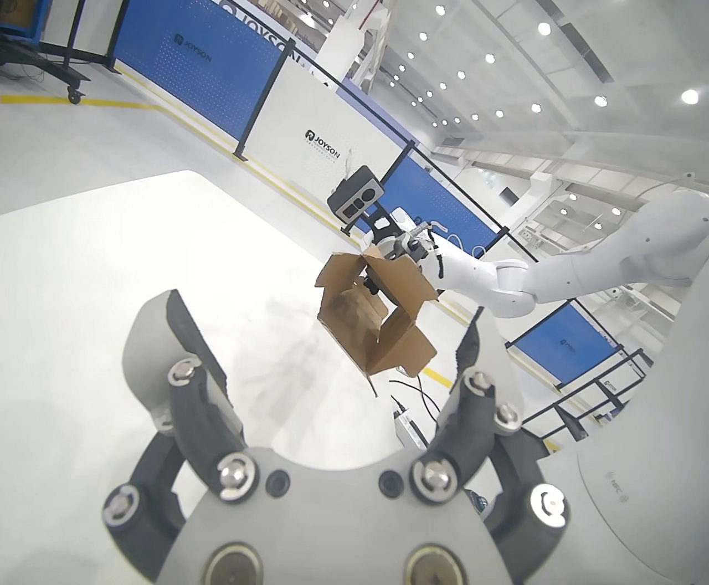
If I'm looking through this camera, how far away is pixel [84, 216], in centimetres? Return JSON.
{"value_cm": 33.3}

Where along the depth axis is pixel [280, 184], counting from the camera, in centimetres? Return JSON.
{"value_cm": 292.8}

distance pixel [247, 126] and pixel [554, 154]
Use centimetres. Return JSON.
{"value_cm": 585.5}

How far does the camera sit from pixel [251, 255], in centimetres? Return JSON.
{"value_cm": 53.0}

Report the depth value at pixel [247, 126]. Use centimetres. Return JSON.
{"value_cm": 262.9}

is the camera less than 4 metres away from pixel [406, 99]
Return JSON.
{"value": false}

